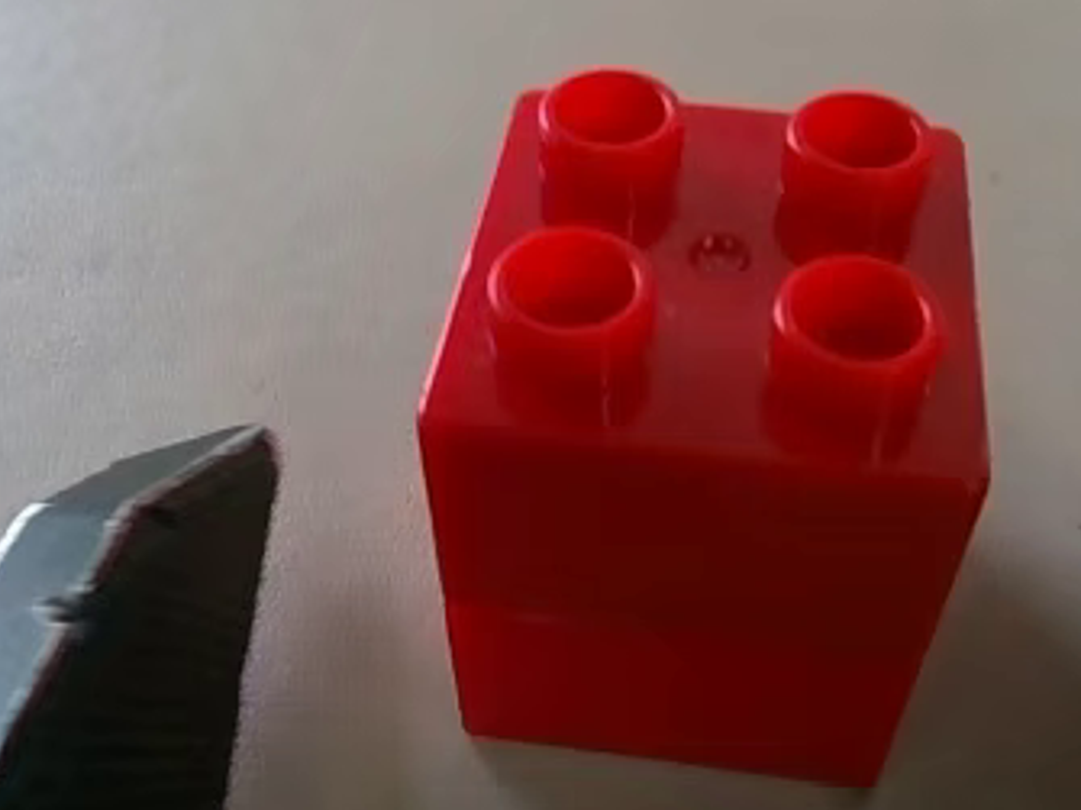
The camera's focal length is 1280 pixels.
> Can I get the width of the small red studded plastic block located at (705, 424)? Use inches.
1.2 inches
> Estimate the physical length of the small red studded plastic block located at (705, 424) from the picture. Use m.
0.047 meters
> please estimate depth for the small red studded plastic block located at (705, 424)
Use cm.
7.1 centimeters
